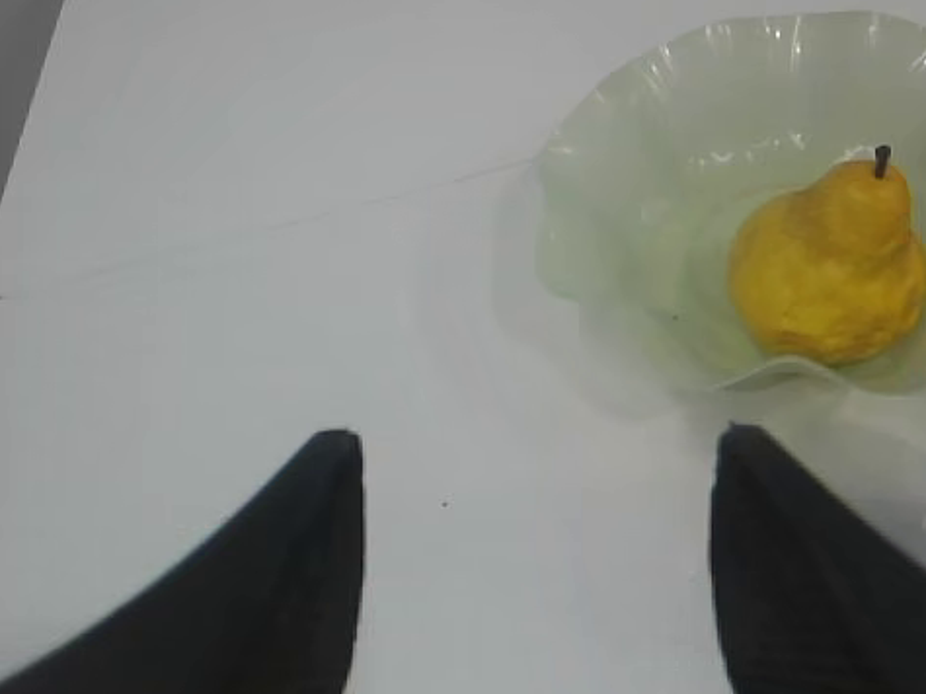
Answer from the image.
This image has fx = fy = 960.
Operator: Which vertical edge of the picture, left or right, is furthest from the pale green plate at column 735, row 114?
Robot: Left.
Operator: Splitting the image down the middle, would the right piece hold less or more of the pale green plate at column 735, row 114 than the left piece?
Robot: More.
